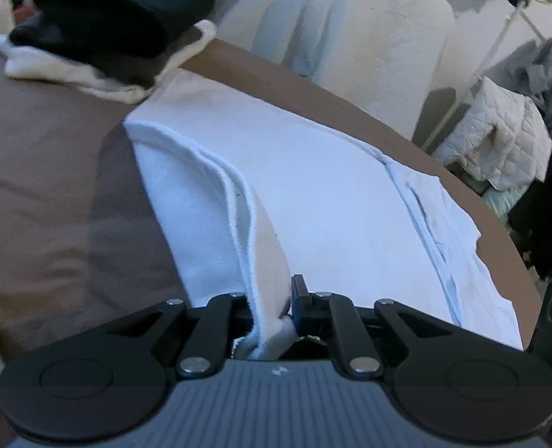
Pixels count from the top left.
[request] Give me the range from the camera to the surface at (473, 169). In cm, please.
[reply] ~111.8 cm
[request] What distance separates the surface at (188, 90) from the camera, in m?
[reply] ~0.361 m
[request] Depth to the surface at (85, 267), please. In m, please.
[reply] ~0.155 m
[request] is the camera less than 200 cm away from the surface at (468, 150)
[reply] yes
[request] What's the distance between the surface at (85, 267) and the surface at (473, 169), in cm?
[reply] ~145.6 cm
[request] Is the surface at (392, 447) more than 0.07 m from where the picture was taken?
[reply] no
